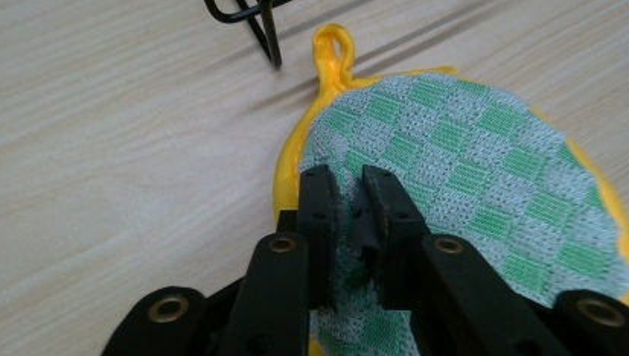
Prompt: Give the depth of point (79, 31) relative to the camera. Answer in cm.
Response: Around 16.0 centimetres.

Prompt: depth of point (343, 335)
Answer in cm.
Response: Looks like 8.5 centimetres.

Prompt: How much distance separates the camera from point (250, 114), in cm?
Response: Approximately 14.5 centimetres.

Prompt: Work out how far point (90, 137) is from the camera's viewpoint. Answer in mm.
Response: Around 143 millimetres.

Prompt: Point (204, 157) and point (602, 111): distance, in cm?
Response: Roughly 17.3 centimetres in a straight line.

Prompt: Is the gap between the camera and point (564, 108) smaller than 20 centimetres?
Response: Yes.

